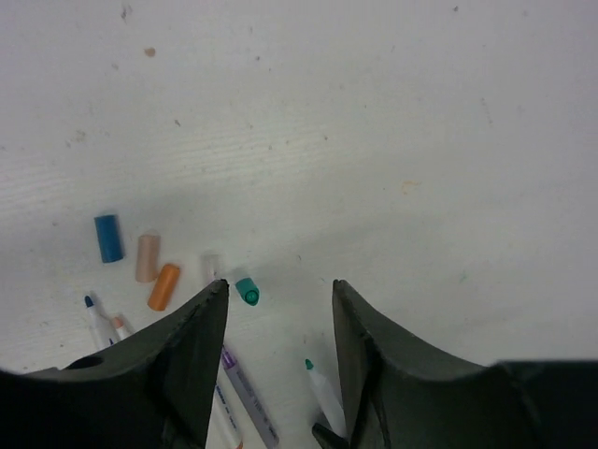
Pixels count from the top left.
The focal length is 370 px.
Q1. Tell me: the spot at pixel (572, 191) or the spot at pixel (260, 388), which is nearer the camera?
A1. The spot at pixel (260, 388)

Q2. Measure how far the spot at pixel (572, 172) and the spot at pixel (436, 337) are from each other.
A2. 216 mm

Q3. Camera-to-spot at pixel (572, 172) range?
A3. 360 mm

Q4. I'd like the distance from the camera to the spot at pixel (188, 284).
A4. 257 mm

